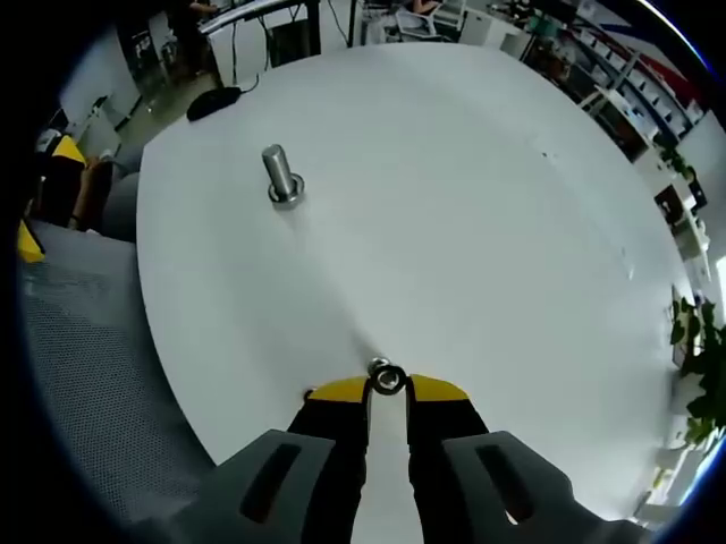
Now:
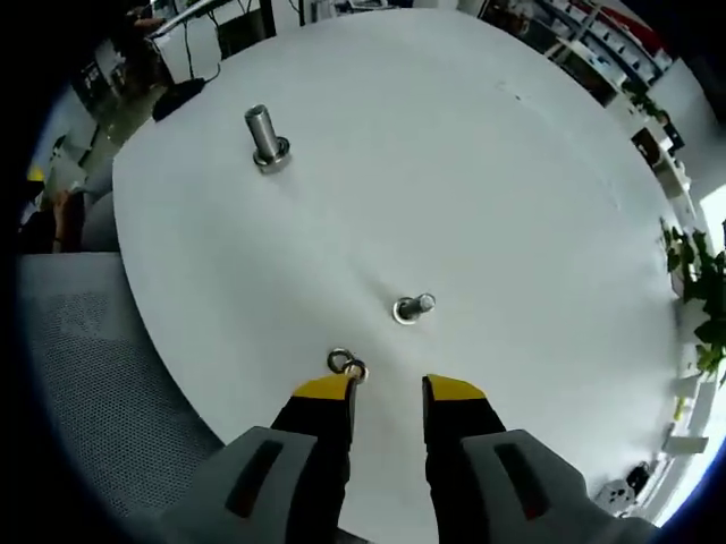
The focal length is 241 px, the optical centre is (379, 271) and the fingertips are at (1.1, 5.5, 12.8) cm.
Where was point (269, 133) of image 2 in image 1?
[284, 171]
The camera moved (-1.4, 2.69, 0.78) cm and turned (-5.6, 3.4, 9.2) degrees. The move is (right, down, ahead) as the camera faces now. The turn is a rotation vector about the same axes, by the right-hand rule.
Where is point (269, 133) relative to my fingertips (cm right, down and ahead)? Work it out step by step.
In image 1: (284, 171)
Lens distortion: too large to triangulate
Depth ≈ 15.5 cm
Right of the camera ≈ -8.9 cm
Down from the camera ≈ -11.1 cm
From the fingertips = (right, down, depth) - fingertips = (-8.9, -11.1, 15.5) - (1.1, 5.5, 12.8) = (-10.0, -16.6, 2.7) cm
Would closing now pinch that exact spot? no
